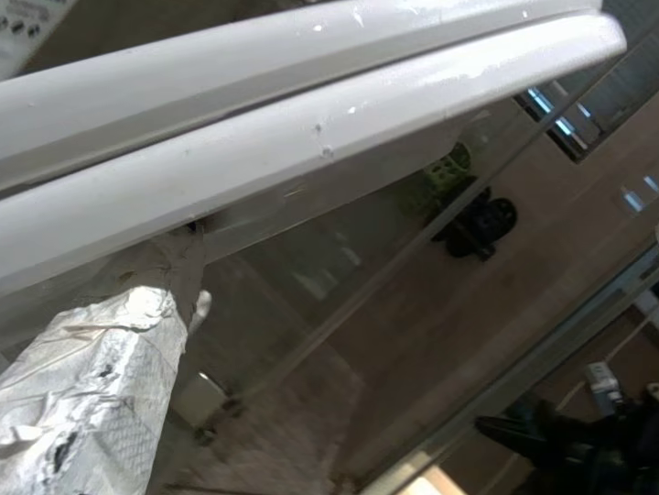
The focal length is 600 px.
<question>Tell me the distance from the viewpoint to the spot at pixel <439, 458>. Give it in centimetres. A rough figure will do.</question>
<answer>Looks like 129 cm.</answer>
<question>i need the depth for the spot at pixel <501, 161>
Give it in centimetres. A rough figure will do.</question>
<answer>The spot at pixel <501, 161> sits about 156 cm away.</answer>
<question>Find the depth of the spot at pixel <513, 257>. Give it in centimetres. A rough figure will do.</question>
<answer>The camera is 162 cm from the spot at pixel <513, 257>.</answer>
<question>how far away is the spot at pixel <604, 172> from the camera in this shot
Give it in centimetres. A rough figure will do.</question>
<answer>Close to 151 cm.</answer>
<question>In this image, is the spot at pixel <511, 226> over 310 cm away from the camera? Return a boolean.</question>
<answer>false</answer>
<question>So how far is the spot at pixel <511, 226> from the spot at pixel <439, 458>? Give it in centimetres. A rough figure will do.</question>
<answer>Close to 66 cm.</answer>
